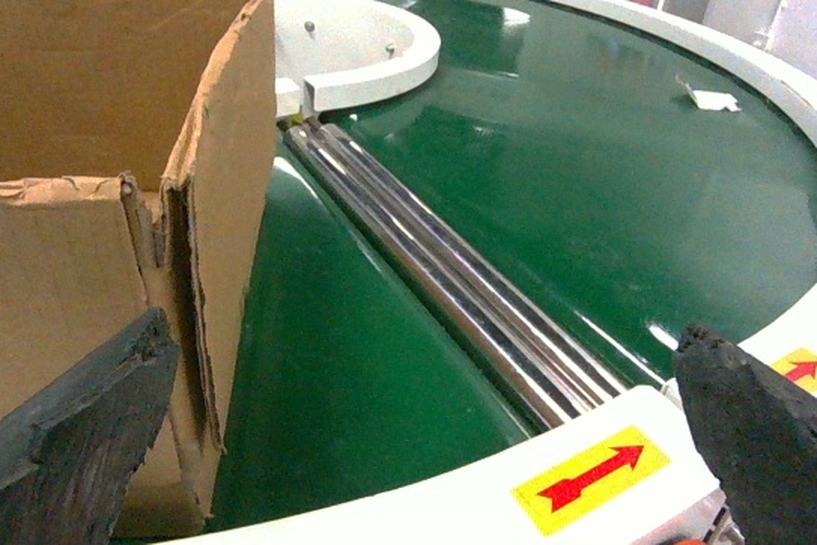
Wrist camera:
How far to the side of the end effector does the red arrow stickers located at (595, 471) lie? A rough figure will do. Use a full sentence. Measured left/right from the fingertips, the red arrow stickers located at (595, 471) sits 10cm to the right.
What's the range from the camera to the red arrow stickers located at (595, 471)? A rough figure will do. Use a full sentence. The camera is separated from the red arrow stickers located at (595, 471) by 28cm.
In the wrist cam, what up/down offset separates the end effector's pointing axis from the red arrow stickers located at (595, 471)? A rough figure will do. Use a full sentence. Seen from the wrist camera, the red arrow stickers located at (595, 471) sits off the gripper axis vertically, at 18cm down.
